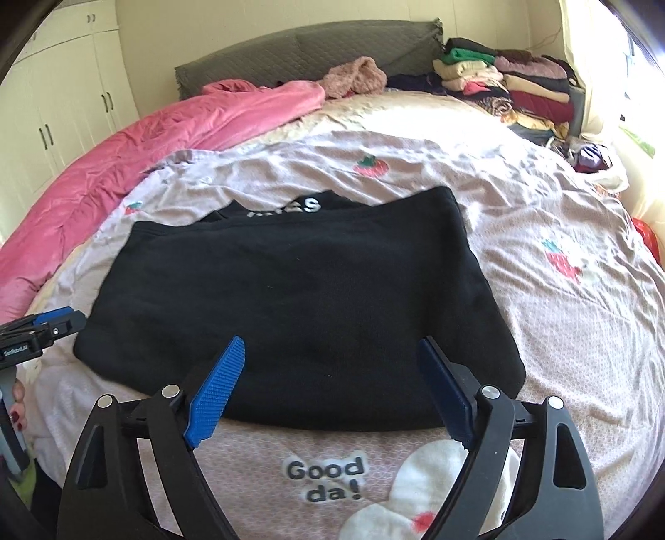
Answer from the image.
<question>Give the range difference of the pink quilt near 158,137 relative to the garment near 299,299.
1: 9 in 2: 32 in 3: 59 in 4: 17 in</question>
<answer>4</answer>
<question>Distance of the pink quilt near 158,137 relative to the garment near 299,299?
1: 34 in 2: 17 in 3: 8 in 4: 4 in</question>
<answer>1</answer>
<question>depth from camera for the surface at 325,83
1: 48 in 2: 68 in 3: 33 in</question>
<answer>1</answer>
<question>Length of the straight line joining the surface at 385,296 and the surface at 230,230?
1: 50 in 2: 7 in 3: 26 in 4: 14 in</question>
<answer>2</answer>
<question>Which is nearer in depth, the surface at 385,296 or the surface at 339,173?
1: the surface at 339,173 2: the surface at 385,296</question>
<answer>2</answer>
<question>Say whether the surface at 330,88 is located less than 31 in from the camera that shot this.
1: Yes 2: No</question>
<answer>2</answer>
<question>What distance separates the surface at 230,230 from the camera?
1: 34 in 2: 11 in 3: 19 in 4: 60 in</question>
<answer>2</answer>
